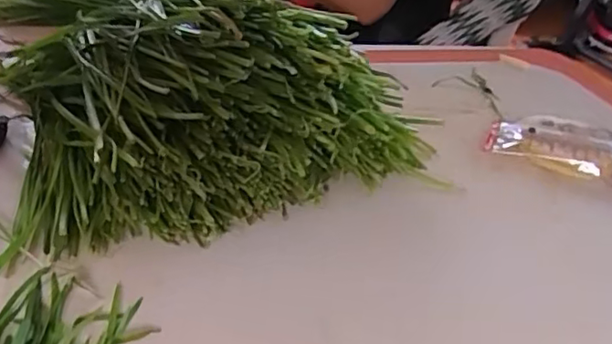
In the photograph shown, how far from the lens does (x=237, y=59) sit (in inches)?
13.32

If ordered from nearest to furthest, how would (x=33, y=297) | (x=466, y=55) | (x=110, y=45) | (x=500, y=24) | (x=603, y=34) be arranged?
1. (x=33, y=297)
2. (x=110, y=45)
3. (x=466, y=55)
4. (x=500, y=24)
5. (x=603, y=34)

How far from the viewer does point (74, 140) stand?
1.211 ft

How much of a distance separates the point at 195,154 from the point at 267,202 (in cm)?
6.2

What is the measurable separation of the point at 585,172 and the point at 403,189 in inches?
5.63

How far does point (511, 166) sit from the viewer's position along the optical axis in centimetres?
46.3

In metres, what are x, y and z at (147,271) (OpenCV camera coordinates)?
(-0.091, 0.057, 0.331)

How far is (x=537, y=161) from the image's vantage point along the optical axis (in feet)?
1.52

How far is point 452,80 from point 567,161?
0.514 ft

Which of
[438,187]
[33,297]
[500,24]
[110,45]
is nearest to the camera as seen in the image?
[33,297]

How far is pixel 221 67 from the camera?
0.34m

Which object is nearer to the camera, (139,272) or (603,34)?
(139,272)

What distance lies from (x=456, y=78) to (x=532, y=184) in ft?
0.59

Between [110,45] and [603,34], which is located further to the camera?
[603,34]

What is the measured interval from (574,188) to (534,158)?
0.03m

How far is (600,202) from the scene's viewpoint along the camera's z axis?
1.463 feet

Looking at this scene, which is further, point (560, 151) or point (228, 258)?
point (560, 151)

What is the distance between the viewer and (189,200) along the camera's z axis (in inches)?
13.62

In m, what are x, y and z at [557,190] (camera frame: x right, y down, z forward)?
(0.176, 0.012, 0.447)

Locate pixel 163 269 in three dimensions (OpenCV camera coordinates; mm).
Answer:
(-82, 56, 334)

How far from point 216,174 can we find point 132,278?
0.08 m

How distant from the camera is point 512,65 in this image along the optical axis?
63.9 cm

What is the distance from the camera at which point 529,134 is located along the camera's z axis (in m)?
0.48
